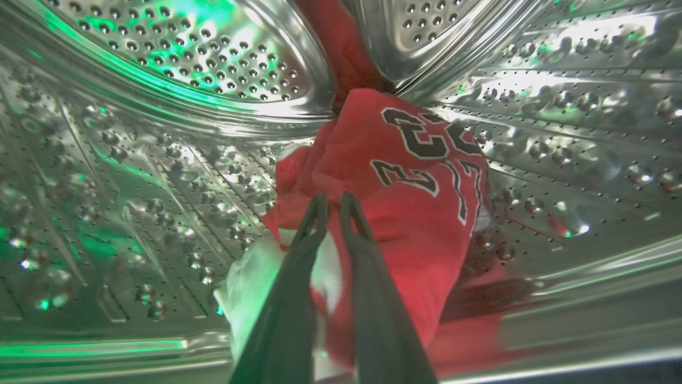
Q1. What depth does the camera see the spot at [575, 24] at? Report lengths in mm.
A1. 232

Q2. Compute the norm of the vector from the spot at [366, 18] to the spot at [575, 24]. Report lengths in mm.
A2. 197

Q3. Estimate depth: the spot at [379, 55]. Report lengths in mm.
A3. 306

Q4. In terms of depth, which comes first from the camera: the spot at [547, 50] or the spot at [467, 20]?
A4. spot at [547, 50]

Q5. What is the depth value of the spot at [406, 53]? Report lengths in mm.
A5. 312

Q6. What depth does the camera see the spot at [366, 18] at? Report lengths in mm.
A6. 273

